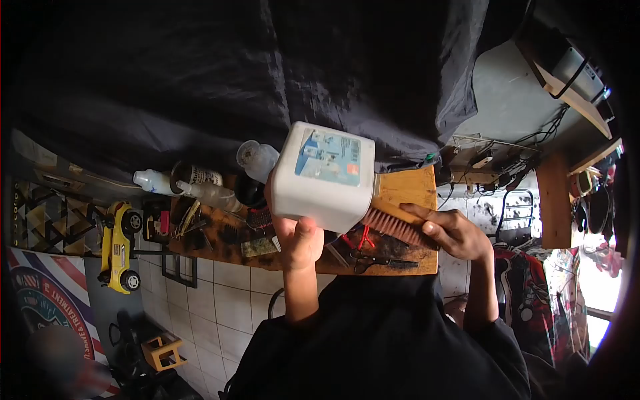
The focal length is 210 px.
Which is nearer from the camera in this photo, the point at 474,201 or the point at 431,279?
the point at 431,279

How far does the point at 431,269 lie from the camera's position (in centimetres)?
37.7

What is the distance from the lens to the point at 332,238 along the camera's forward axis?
0.421 m

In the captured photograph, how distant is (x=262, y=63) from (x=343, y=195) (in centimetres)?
16.3

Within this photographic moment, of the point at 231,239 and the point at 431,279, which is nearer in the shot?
the point at 431,279

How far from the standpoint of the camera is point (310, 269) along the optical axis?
286 mm

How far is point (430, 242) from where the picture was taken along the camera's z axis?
0.873 ft

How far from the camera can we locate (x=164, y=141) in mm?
278

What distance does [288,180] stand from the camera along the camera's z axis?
164mm

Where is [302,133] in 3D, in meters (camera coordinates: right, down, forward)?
(-0.012, -0.066, 0.181)

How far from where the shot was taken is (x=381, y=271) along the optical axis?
1.319 feet

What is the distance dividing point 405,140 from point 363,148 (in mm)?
160

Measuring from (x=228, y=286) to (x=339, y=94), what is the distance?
1.626 m

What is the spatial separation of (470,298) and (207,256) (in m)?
0.640

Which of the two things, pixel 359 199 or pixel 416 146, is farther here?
pixel 416 146

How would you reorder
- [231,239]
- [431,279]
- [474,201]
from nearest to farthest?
[431,279] < [231,239] < [474,201]

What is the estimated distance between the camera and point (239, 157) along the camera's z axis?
0.292m

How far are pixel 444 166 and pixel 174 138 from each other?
2.464 feet

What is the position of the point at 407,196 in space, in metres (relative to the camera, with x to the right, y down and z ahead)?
(0.196, -0.018, 0.412)

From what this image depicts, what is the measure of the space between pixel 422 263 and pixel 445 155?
0.377m

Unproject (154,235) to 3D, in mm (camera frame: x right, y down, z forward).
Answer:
(-1048, 196, 1015)

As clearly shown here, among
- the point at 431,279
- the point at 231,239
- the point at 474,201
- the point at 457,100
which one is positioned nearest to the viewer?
the point at 457,100

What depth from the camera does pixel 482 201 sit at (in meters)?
1.081
